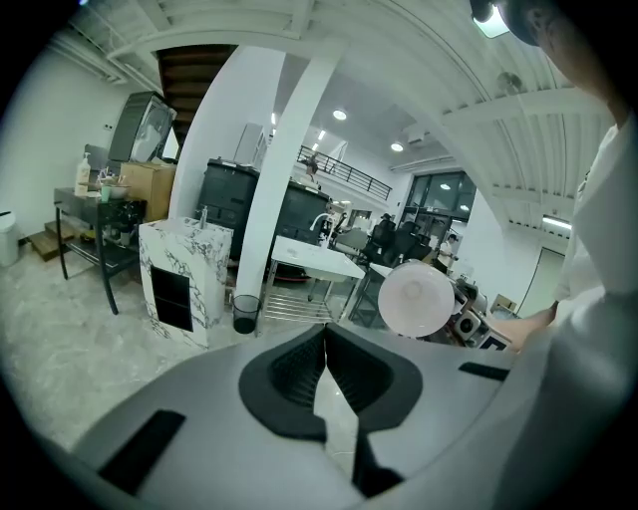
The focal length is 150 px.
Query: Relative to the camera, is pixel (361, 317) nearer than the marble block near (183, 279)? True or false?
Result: False
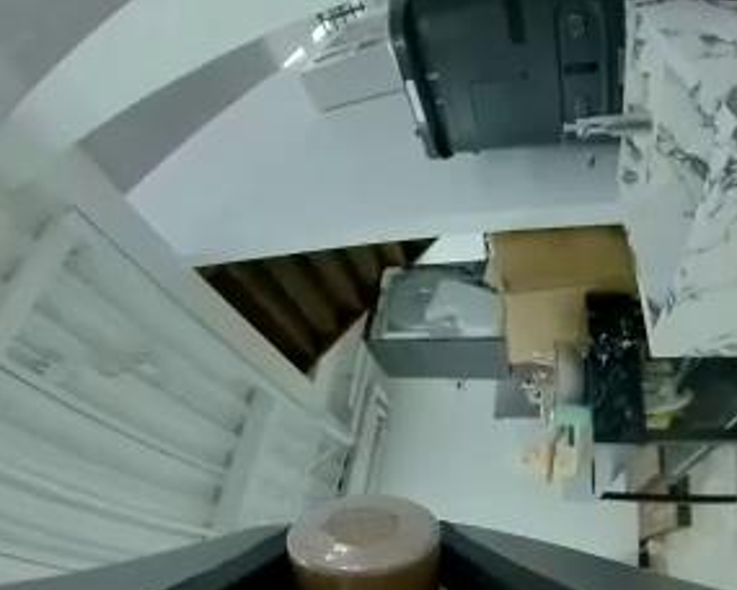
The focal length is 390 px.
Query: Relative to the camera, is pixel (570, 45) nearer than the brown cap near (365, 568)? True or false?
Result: False
